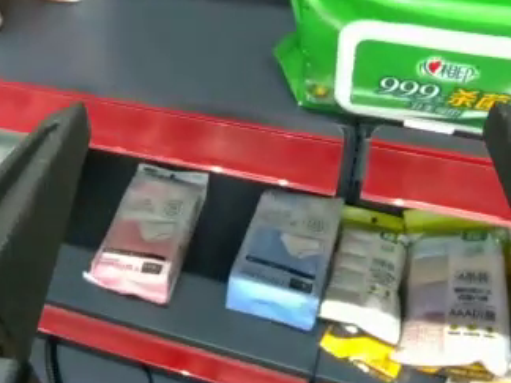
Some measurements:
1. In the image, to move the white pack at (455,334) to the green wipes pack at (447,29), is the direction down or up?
Up
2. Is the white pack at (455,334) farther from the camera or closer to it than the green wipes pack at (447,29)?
Farther
